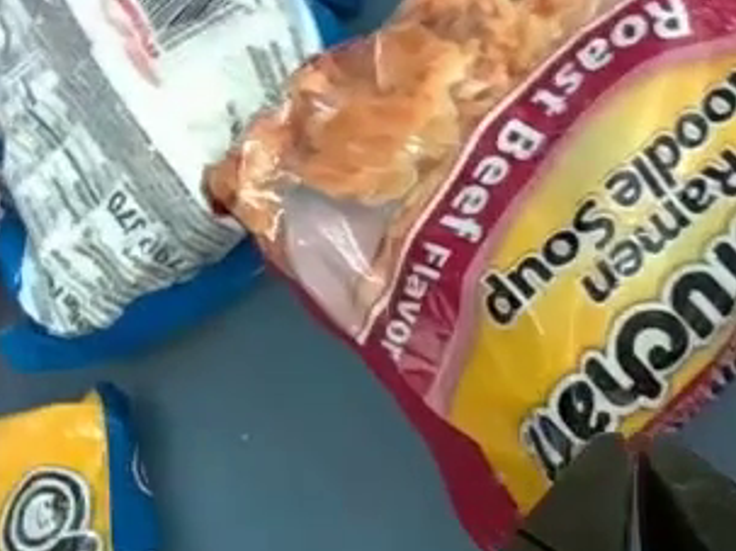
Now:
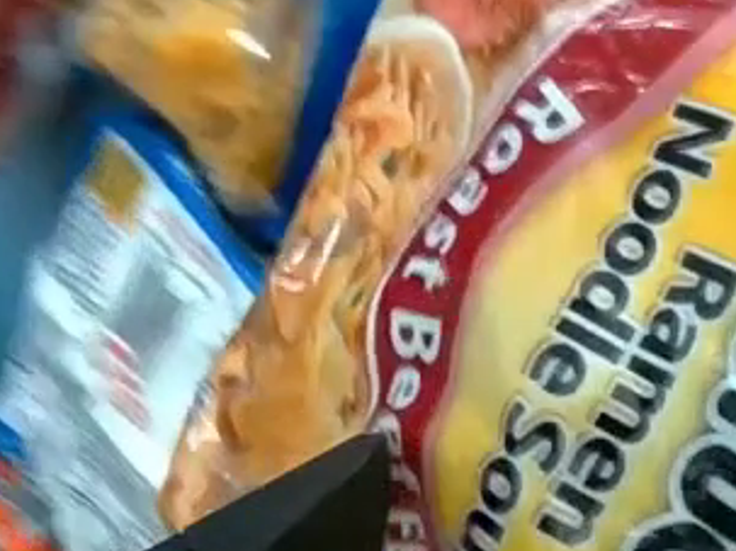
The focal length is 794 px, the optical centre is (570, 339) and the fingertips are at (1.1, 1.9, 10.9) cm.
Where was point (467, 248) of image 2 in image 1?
[584, 94]
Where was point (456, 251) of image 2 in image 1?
[576, 93]
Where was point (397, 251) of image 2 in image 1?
[525, 75]
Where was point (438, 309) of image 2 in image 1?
[547, 128]
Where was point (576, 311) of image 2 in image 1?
[647, 156]
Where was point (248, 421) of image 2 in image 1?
[324, 136]
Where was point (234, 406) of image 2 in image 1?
[312, 119]
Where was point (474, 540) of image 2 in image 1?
[524, 276]
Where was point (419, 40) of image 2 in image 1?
out of view
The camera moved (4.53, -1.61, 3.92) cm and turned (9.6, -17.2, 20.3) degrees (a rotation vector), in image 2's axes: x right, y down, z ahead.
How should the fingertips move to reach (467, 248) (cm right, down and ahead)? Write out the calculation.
In image 1: (584, 94)
Lens distortion: small
Without the rotation = (584, 94) rotated by (-9.6, 17.2, -20.3) degrees = (757, 194)
Parallax in x = 757 - 467 = 290 px
Pixels from centre = 757 - 570 = 187 px
Depth = (focal length * move right - pixels from centre * move ahead) / parallax = (794 * 4.53 - 187 * 3.92) / 290 = (3596.82 - 733.04) / 290 = 2863.78 / 290 = 9.9 cm
Right of the camera = (x - centre x) * depth / focal length = (467 - 570) * 9.9 / 794 = -1.3 cm
Down from the camera = (y - centre y) * depth / focal length = (248 - 339) * 9.9 / 794 = -1.1 cm
From the fingertips = (right, down, depth) - fingertips = (-1.3, -1.1, 9.9) - (1.1, 1.9, 10.9) = (-2.4, -3.0, -1.0) cm
Between the fingers? no
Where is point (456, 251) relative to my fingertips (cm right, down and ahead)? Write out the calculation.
In image 1: (576, 93)
Lens distortion: small
Without the rotation = (576, 93) rotated by (-9.6, 17.2, -20.3) degrees = (749, 197)
Parallax in x = 749 - 456 = 293 px
Pixels from centre = 749 - 570 = 179 px
Depth = (focal length * move right - pixels from centre * move ahead) / parallax = (794 * 4.53 - 179 * 3.92) / 293 = (3596.82 - 701.68) / 293 = 2895.14 / 293 = 9.9 cm
Right of the camera = (x - centre x) * depth / focal length = (456 - 570) * 9.9 / 794 = -1.4 cm
Down from the camera = (y - centre y) * depth / focal length = (251 - 339) * 9.9 / 794 = -1.1 cm
From the fingertips = (right, down, depth) - fingertips = (-1.4, -1.1, 9.9) - (1.1, 1.9, 10.9) = (-2.5, -3.0, -1.0) cm
Between the fingers? no
